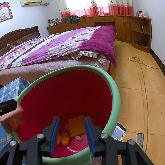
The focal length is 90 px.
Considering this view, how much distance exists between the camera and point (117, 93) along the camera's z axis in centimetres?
15.1

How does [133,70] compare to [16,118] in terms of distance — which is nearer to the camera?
[16,118]

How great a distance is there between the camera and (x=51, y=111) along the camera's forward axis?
0.309 meters

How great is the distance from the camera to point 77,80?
27.3 centimetres

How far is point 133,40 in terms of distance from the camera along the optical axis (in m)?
1.988

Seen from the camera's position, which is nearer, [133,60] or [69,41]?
[69,41]

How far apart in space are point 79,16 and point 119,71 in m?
2.553

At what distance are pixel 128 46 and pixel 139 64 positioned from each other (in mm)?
942

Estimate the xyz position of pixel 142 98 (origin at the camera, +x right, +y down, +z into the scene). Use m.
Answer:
(0.618, 0.143, 0.809)

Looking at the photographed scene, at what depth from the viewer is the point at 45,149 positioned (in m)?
0.056

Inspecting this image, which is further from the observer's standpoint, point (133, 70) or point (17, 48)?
point (17, 48)

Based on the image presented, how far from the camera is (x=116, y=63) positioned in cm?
58.1

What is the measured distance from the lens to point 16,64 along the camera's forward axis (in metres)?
0.916

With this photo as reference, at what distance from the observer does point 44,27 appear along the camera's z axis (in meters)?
2.751

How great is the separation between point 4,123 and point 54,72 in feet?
0.637

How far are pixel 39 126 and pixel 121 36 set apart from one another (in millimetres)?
2780

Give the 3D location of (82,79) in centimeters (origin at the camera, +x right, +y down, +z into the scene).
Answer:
(-0.1, -0.8, 26.4)
